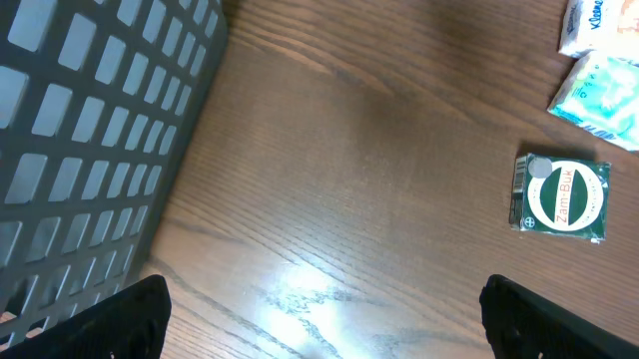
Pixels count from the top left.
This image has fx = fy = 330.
fingertip plane to the mint-green packet near (595, 101) (cm): 18.4
end effector tip to the green Zam-Buk box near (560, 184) distance (cm): 25.2
shift to point the fingers at the mint-green packet near (595, 101) (cm): 21.6 right, 1.7 up
